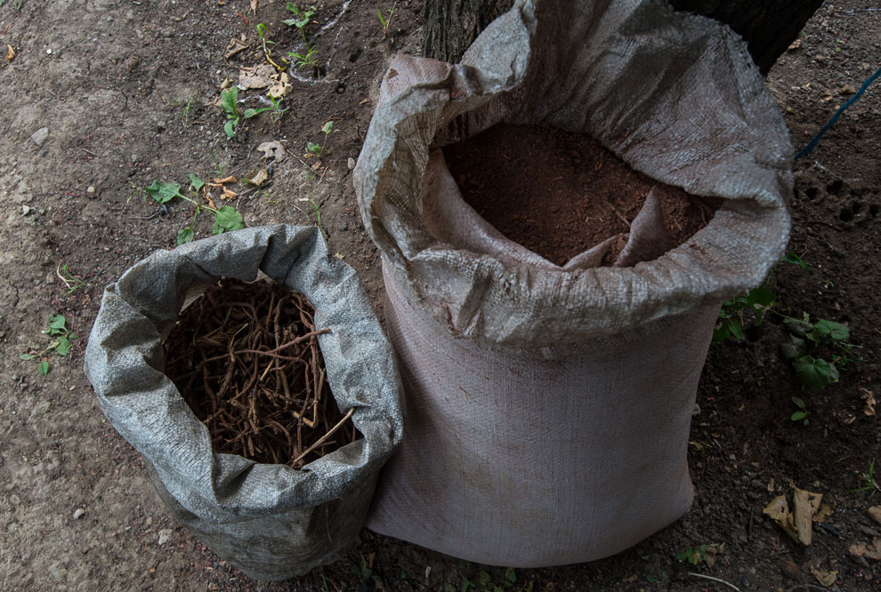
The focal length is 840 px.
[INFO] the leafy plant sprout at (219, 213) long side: 18 centimeters.
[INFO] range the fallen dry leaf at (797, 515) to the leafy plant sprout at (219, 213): 104 centimeters.
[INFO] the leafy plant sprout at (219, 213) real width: 12 centimeters.
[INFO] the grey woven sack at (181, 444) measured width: 44 centimeters.
